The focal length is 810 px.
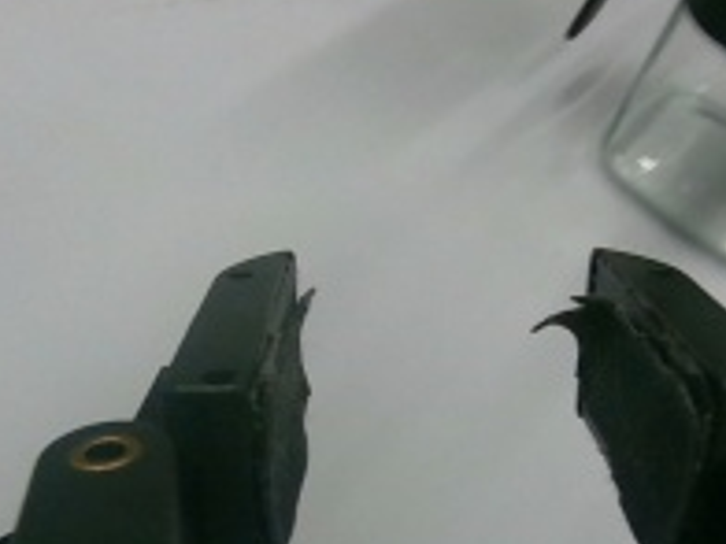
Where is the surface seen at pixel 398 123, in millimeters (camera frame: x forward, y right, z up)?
(282, 12, 51)

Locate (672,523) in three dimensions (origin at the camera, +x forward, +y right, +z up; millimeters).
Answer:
(81, 32, -26)

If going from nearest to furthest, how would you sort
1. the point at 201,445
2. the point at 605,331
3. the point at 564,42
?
the point at 201,445 < the point at 605,331 < the point at 564,42

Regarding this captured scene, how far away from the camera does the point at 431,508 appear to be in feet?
0.683

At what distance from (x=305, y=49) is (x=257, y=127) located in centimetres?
4.1

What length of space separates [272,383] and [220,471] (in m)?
0.011

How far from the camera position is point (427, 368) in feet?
0.759

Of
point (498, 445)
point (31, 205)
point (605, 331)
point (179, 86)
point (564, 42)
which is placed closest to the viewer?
point (605, 331)

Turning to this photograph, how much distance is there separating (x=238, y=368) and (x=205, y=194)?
0.599 feet

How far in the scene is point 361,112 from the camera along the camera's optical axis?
28.3 cm

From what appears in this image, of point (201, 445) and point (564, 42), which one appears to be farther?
point (564, 42)

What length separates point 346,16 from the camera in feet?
1.009

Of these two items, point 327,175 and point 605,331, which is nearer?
point 605,331

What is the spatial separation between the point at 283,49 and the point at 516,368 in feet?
0.468

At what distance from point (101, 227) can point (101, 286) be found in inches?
0.82

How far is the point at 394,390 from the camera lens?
8.91 inches

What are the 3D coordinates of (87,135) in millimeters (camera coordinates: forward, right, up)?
(263, -88, 43)

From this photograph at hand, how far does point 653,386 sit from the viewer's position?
0.286ft

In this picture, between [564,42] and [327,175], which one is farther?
[564,42]

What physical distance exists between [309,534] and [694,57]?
0.554ft

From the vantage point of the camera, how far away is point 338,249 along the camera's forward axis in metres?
0.251

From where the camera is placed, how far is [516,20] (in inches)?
12.59

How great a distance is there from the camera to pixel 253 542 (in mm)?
79
